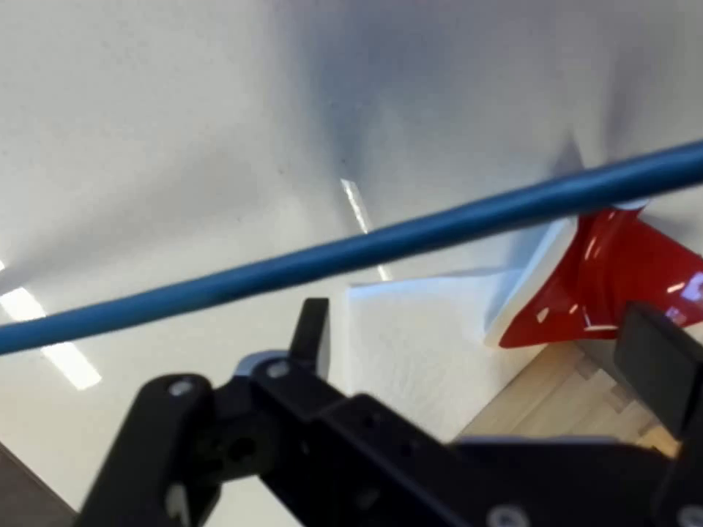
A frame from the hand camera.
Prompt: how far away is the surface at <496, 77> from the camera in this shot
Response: Around 18.2 centimetres.

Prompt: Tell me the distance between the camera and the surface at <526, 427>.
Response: Around 24.3 centimetres.

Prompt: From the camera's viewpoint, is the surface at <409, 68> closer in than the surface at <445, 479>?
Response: No.

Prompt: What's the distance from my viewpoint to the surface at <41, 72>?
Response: Around 15.2 centimetres.

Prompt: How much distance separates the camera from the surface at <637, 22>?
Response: Around 18.6 centimetres.

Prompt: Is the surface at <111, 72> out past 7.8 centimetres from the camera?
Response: Yes.

